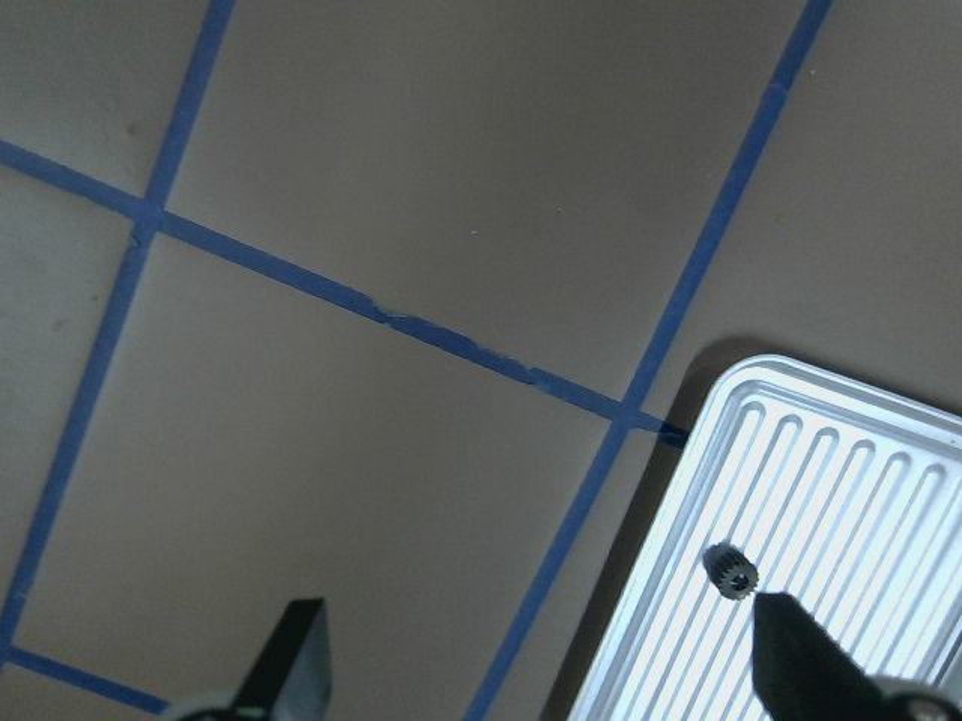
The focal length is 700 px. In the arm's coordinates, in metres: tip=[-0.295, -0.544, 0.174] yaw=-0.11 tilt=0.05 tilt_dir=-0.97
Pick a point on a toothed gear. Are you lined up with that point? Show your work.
Toothed gear: at (734, 571)
Where the gripper would land: (498, 425)
Gap right in the picture: about 0.115 m
Gap up in the picture: about -0.077 m
Picture right, in the arm's axes = (cos(yaw), sin(yaw)) = (cos(-0.11), sin(-0.11)) = (0.994, -0.110)
Picture up, in the arm's axes = (-sin(yaw), cos(yaw)) = (0.110, 0.994)
Move = gap right * picture right + gap up * picture up = 0.115 * (0.994, -0.110) + (-0.077) * (0.110, 0.994) = (0.106, -0.089) m
New position = tip + move = (-0.295, -0.544) + (0.106, -0.089) = (-0.189, -0.633) m
Distance to move = sqrt(0.106^2 + (-0.089)^2) = 0.138 m
Lined up (within 0.02 m)? 0.138 >= 0.02, so no
